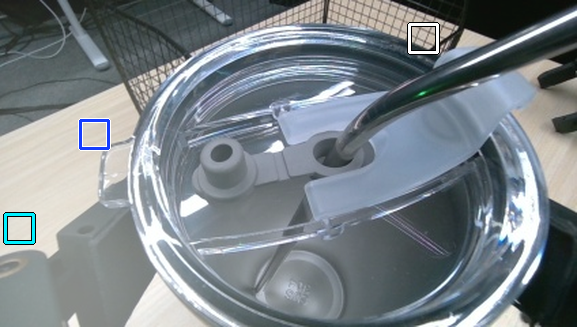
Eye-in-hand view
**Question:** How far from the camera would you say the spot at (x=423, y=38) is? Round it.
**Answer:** 52 centimetres

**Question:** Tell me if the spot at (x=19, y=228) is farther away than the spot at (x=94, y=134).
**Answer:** No

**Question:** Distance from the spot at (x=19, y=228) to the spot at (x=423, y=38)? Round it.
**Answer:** 62 centimetres

